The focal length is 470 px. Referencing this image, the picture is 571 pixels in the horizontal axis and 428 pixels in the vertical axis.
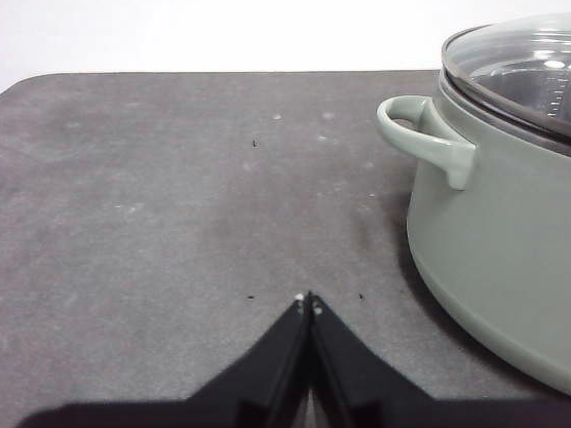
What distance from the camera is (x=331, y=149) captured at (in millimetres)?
498

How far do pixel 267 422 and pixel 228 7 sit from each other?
28.00 inches

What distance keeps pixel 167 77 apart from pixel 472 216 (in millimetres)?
586

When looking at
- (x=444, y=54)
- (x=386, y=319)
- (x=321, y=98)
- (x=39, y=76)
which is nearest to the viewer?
(x=444, y=54)

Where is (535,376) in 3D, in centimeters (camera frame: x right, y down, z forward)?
(12.6, 8.2, 23.0)

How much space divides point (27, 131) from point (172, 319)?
14.30 inches

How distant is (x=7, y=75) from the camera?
2.373ft

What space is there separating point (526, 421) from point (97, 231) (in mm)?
364

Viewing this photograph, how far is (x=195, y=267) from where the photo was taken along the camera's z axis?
33.3 centimetres

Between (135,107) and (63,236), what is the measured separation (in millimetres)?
282

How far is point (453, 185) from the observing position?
22.6cm

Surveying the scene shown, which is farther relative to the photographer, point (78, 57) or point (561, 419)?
point (78, 57)

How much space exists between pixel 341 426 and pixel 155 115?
1.803ft

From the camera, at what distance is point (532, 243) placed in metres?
0.202

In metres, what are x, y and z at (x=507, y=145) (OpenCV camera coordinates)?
(0.096, -0.030, 0.197)

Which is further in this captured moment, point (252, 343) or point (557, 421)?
point (252, 343)

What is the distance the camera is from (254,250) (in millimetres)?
348

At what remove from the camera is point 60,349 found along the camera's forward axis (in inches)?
10.73

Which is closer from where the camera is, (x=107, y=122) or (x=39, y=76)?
(x=107, y=122)

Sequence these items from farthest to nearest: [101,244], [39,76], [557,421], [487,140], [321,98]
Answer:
[39,76] → [321,98] → [101,244] → [487,140] → [557,421]

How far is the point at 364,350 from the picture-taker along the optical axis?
96mm

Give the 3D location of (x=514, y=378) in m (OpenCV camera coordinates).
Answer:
(0.124, 0.089, 0.248)

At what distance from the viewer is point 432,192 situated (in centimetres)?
25.5
